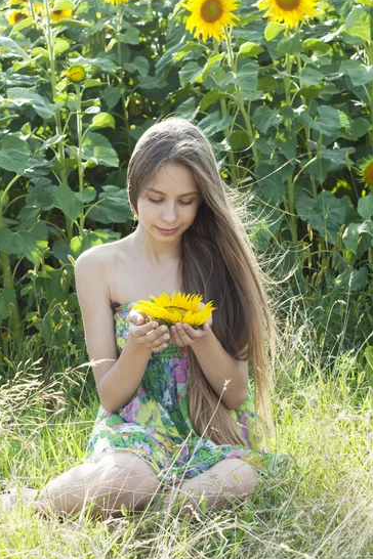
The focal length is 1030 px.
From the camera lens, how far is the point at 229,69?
12.2 feet

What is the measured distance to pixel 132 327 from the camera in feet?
7.41

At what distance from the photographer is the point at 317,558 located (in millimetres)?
1989

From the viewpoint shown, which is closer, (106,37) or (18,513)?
(18,513)

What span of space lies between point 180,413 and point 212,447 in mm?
167

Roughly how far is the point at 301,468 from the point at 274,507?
0.77 feet

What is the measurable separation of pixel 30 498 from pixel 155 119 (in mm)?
2103

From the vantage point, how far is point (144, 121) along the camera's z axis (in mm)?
4060

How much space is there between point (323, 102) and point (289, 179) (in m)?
0.49

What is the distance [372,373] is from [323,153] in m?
0.92

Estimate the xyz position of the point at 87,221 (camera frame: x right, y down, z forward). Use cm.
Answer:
(-40, -23, 410)

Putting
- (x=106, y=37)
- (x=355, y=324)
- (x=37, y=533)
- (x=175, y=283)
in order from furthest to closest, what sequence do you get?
(x=106, y=37)
(x=355, y=324)
(x=175, y=283)
(x=37, y=533)

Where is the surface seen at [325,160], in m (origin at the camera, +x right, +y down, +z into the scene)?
(0.49, -0.42, 3.62)

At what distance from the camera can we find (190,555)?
2.01 metres

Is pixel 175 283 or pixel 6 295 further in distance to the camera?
pixel 6 295

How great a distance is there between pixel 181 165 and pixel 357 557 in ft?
3.30

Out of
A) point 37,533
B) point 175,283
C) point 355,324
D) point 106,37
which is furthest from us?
point 106,37

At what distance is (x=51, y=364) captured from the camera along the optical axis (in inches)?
132

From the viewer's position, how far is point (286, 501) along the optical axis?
7.25 ft

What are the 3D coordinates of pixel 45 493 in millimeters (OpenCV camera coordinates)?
(-318, 485, 2323)

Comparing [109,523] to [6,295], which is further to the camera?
[6,295]

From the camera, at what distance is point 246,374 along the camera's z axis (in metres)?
2.59

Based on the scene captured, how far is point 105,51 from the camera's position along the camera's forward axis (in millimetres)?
4096
